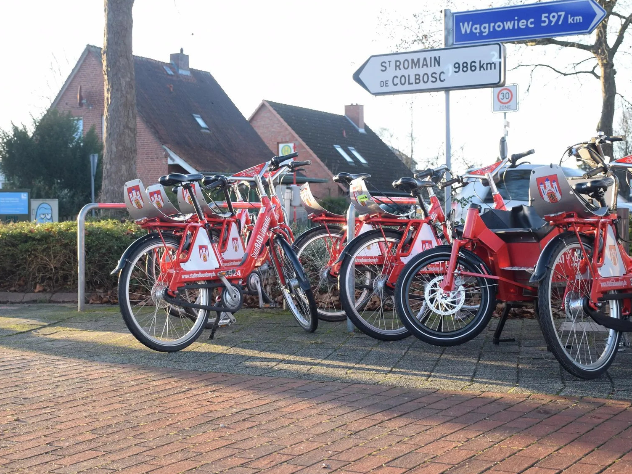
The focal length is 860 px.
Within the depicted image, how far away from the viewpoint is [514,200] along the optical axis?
10.4 metres

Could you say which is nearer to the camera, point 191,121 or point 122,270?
point 122,270

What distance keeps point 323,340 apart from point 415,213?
4.26 ft

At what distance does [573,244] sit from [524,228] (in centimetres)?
88

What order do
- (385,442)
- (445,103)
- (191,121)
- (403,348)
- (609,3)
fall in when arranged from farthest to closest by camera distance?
1. (191,121)
2. (609,3)
3. (445,103)
4. (403,348)
5. (385,442)

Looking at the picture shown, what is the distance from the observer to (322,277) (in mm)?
7287

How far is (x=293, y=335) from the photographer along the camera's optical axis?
6925 millimetres

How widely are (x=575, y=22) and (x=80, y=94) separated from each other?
32.9 m

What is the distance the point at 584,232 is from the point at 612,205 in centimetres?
60

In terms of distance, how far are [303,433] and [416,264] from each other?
1926 millimetres

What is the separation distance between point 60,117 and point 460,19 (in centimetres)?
2305

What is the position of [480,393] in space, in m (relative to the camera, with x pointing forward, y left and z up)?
(4.83, -0.93, -0.88)

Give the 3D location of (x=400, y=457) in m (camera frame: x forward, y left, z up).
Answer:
(3.66, -0.36, -0.94)

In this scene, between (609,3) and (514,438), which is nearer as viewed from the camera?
(514,438)

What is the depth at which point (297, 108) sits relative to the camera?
2025 inches

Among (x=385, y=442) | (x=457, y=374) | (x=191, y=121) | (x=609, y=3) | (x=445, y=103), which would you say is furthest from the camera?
(x=191, y=121)

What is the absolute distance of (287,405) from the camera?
4.63 m

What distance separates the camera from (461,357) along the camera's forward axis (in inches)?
232

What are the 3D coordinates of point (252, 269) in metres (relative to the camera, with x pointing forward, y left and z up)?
(6.65, 0.50, -0.25)

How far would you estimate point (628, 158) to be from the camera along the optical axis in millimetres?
5703

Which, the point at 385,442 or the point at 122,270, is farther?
the point at 122,270

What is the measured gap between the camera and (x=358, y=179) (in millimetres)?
6846

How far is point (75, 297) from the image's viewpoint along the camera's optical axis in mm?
9593
